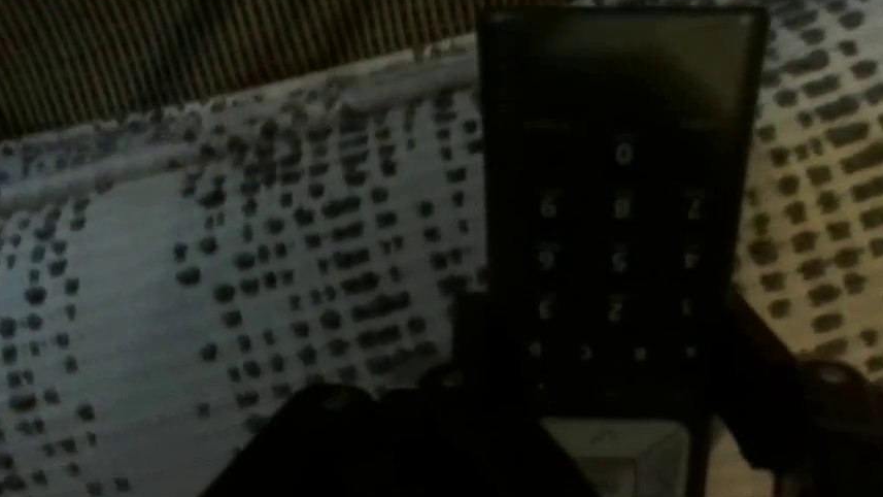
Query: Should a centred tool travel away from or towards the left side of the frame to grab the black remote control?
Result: away from
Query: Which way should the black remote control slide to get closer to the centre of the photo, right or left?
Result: left
